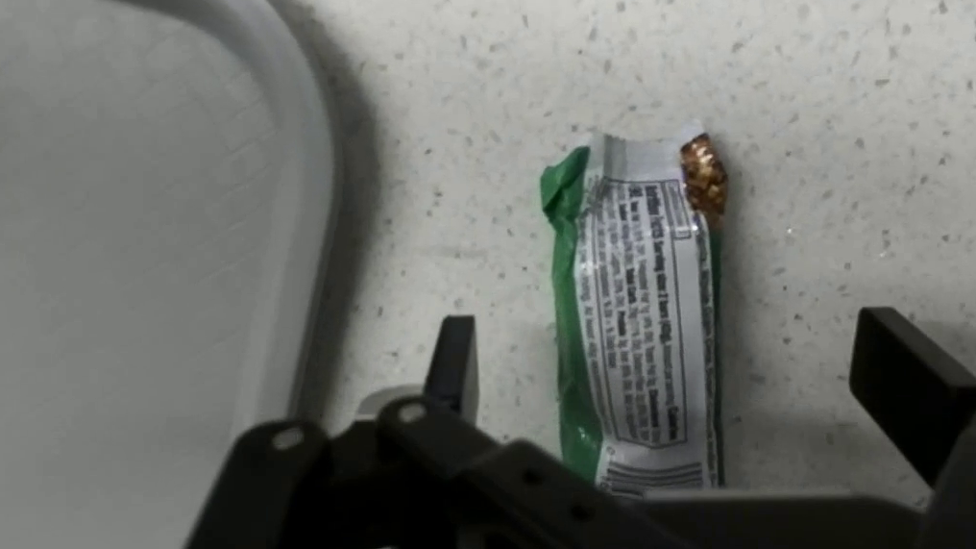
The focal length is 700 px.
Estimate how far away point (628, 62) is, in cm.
18.0
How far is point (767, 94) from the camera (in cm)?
18.0
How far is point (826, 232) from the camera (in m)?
0.18
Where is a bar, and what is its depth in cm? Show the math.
Position in the image: (637, 307)
Opposite edges: (556, 319), (718, 306)
Apparent size = √((718 - 556)² + (319 - 306)²) = 163 px
Real size ≈ 3.9 cm
Distance = focal length × real size / apparent size = 700 × 3.9 / 163 = 16.7 cm
